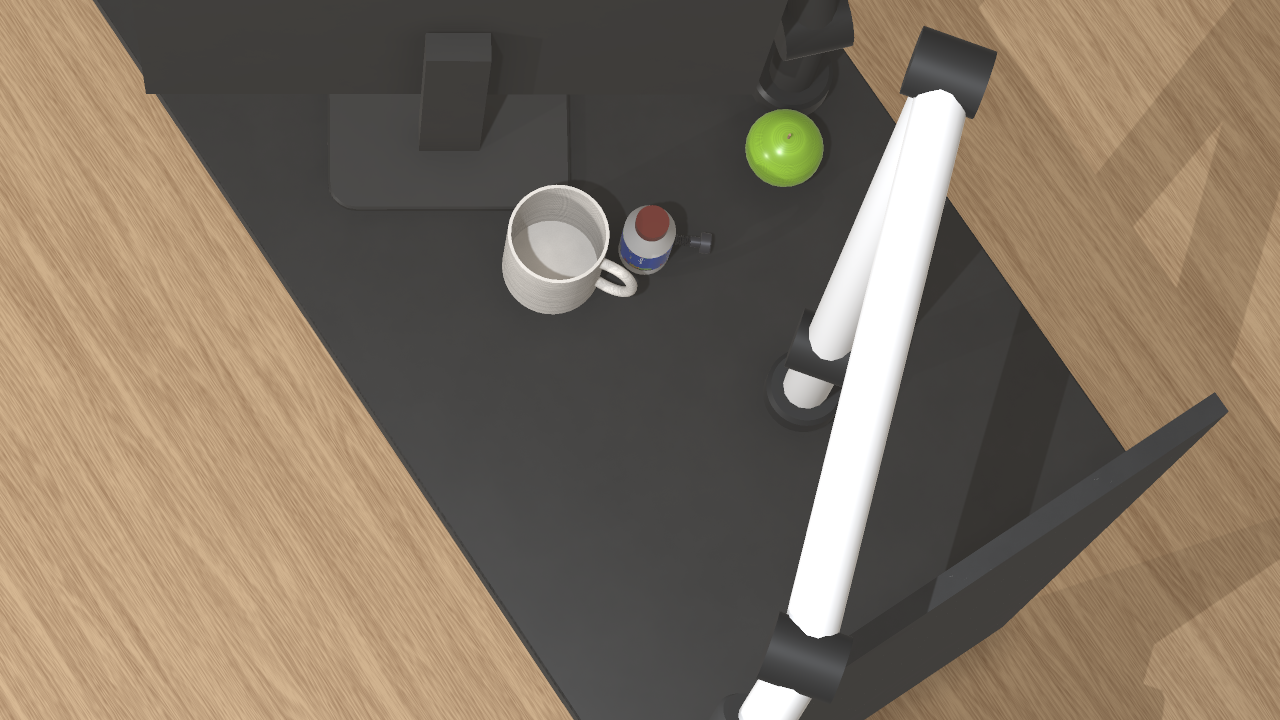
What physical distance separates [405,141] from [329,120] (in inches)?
2.82

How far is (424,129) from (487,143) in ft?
0.296

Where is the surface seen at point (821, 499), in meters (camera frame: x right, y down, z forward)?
(0.136, 0.105, 2.917)

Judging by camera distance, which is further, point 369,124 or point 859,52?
point 859,52

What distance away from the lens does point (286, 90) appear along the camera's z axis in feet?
11.278

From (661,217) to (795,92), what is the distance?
0.199 metres

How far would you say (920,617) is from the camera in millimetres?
3200

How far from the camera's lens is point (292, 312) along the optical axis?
437.0 centimetres

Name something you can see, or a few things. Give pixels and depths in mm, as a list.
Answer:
- bottle (647, 239): 3452 mm

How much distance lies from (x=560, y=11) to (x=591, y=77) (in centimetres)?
18.8

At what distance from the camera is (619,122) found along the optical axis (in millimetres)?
3569

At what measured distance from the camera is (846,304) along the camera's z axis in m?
3.236

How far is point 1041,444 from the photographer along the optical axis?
11.584ft

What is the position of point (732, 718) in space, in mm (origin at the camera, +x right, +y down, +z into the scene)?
(70, 271, 2946)

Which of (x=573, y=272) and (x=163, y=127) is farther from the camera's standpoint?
(x=163, y=127)

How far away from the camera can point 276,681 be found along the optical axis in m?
4.274

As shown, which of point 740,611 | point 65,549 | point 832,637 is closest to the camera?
point 832,637

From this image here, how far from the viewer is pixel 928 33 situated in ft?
9.605
